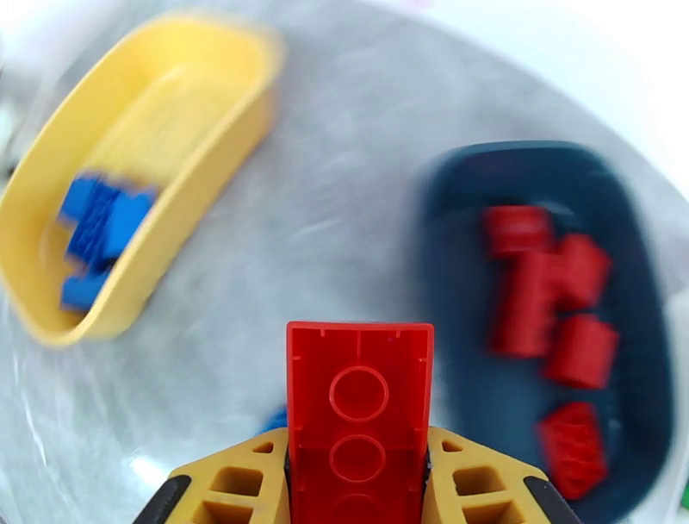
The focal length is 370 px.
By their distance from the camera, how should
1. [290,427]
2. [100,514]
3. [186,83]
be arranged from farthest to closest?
[186,83], [100,514], [290,427]

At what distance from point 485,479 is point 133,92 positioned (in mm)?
350

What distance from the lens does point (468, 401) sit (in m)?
0.206

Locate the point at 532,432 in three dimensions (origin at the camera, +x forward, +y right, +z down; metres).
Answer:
(0.200, 0.119, 0.112)

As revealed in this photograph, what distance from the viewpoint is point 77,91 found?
190 millimetres

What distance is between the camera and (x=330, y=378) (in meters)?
0.074

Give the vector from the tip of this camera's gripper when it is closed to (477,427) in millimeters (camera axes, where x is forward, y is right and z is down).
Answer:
(112, 75, 53)

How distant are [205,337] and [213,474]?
162 millimetres

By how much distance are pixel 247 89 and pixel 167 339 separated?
0.195 metres

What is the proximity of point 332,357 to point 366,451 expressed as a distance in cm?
2.3

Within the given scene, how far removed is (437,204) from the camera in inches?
8.43

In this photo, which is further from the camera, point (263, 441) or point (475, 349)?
point (475, 349)

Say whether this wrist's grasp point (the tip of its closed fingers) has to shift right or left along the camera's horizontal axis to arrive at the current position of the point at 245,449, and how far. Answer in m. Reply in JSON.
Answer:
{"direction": "left", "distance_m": 0.028}

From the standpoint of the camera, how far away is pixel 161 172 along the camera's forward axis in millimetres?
240

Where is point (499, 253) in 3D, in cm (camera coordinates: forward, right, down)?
(22.1, 9.3, -0.7)

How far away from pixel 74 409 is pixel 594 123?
0.523 meters

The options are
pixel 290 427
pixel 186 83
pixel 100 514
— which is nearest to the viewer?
pixel 290 427

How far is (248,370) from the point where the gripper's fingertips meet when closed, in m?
0.138

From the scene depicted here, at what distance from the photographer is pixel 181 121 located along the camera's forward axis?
0.829ft

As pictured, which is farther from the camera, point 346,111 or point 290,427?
point 346,111

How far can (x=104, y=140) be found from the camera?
0.242 metres

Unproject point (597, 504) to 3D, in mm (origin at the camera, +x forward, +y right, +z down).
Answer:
(150, 160, 157)

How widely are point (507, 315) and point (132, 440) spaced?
0.261m

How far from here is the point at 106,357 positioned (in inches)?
8.07

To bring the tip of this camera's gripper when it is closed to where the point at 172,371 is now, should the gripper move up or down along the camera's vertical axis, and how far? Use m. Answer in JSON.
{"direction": "down", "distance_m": 0.020}

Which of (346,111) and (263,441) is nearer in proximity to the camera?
(263,441)

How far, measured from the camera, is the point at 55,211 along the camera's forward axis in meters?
0.220
